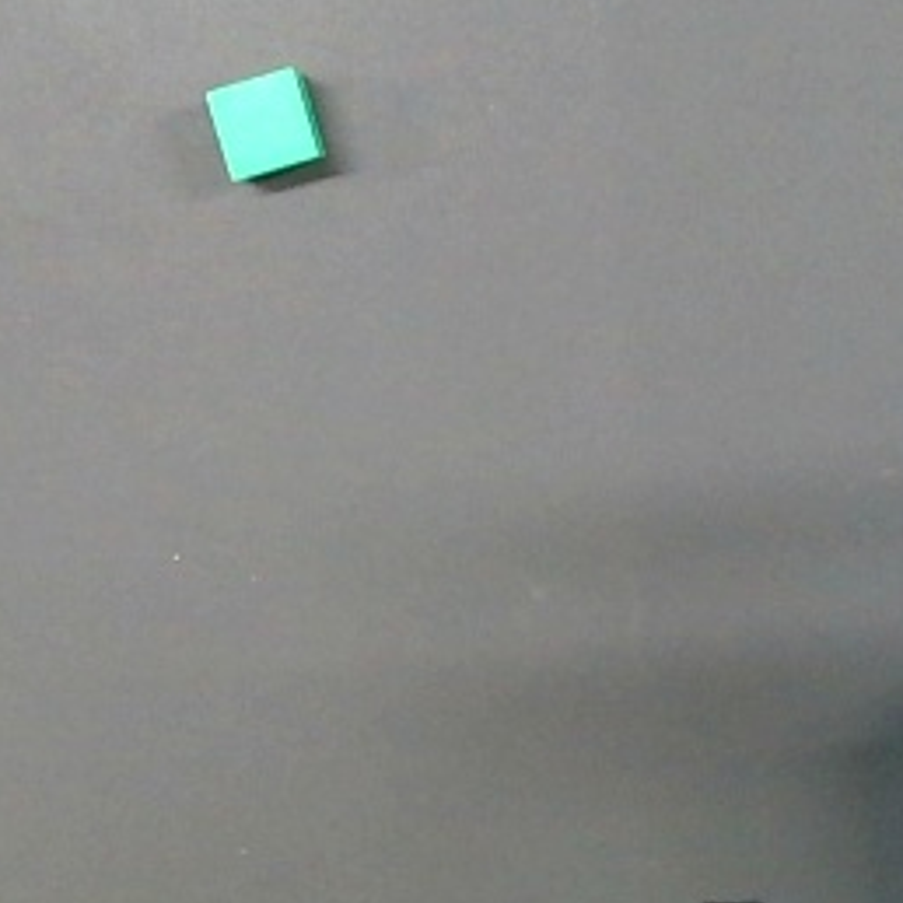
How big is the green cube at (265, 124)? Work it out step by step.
Physical size: about 3.8 cm
Endpoints: (218, 138), (312, 111)
Size in the image = sqrt((312 - 218)^2 + (138 - 111)^2) = 98 px
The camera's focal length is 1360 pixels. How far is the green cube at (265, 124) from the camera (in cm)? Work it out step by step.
Depth = focal length * physical size / size in the image = 1360 * 3.8 / 98 = 52.7 cm
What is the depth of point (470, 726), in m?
0.604
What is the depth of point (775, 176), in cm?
54.8
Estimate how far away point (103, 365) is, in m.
0.574
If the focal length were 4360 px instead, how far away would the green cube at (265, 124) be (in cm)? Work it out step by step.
Depth = focal length * physical size / size in the image = 4360 * 3.8 / 98 = 169.1 cm
